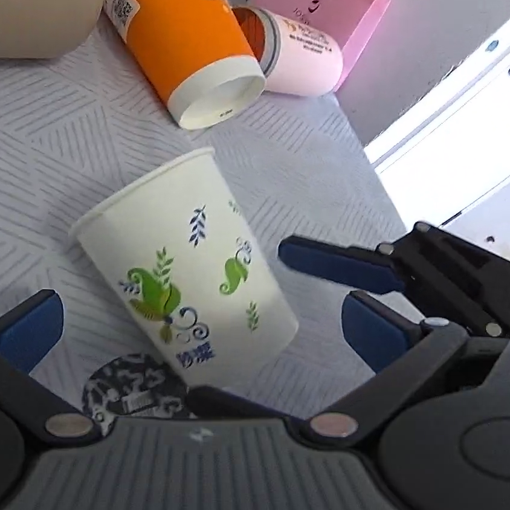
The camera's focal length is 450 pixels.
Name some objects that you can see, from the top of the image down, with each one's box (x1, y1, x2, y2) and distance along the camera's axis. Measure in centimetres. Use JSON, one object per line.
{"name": "pink cylindrical container", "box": [233, 6, 343, 96], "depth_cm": 31.4}
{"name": "white floral paper cup", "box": [70, 148, 299, 386], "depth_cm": 14.7}

